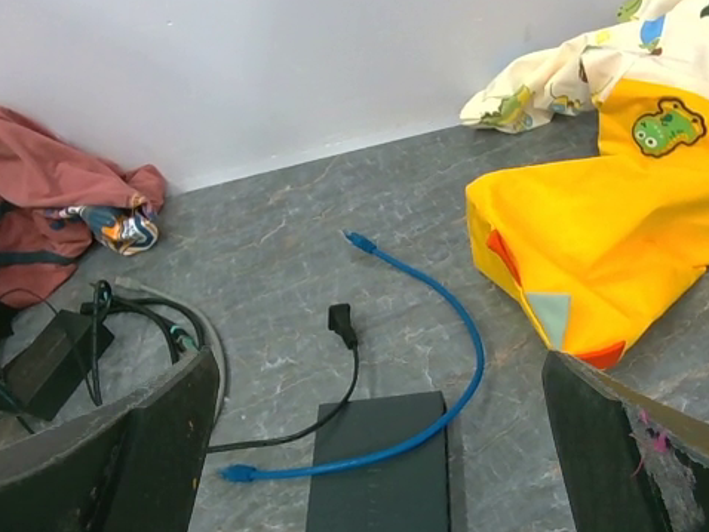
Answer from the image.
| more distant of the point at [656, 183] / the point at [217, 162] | The point at [217, 162] |
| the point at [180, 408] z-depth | 12.5 centimeters |
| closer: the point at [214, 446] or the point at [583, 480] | The point at [583, 480] |
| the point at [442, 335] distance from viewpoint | 49.8 centimeters |
